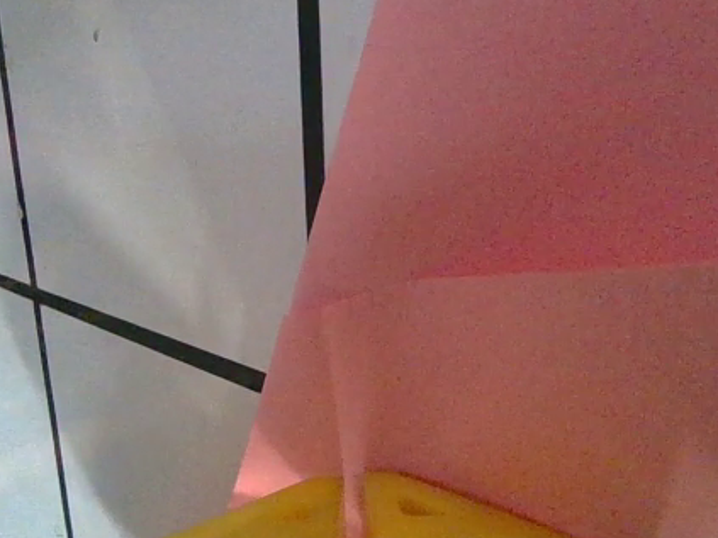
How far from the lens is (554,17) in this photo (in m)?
0.061

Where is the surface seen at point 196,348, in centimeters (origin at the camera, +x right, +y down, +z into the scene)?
(-2.9, 1.4, 11.8)

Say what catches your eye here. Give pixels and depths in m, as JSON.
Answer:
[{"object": "paper", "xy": [611, 187], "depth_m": 0.061}]

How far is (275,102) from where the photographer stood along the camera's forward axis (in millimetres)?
93

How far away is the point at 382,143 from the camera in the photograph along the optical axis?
7.8 centimetres

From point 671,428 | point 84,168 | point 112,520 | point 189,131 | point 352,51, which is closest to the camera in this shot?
point 671,428

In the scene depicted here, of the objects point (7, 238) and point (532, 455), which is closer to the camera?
point (532, 455)

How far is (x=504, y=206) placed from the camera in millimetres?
69

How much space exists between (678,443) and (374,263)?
0.038 meters

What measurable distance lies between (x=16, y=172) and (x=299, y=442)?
0.346 feet

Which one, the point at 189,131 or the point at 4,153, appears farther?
the point at 4,153

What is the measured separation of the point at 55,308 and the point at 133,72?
0.224ft

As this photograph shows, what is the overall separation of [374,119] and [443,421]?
3.6 centimetres

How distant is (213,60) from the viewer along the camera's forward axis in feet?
0.327

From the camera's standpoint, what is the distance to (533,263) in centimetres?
6.8

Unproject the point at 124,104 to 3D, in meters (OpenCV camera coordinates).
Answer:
(-0.042, -0.030, 0.118)

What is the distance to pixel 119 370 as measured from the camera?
14.0cm

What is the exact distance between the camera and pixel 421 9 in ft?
0.232
